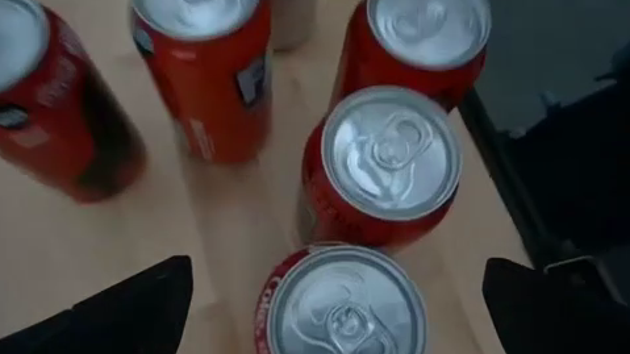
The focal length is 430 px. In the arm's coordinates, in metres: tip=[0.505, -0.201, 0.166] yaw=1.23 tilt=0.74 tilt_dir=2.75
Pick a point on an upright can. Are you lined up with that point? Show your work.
Upright can: at (343, 329)
Spot straight below the gripper: (329, 304)
Offset right in the image ≈ 0.005 m
Offset up in the image ≈ -0.009 m
Image right, in the arm's axes = (cos(yaw), sin(yaw)) = (cos(1.23), sin(1.23)) = (0.334, 0.942)
Image up, in the arm's axes = (-sin(yaw), cos(yaw)) = (-0.942, 0.334)
Move = offset right · image right + offset up · image up = 0.005 · (0.334, 0.942) + (-0.009) · (-0.942, 0.334) = (0.010, 0.002) m
Goal = tip + move = (0.505, -0.201) + (0.010, 0.002) = (0.515, -0.199) m
Distance to move = √(0.010² + 0.002²) = 0.010 m
Lined up (within 0.02 m)? 0.010 < 0.02, so yes
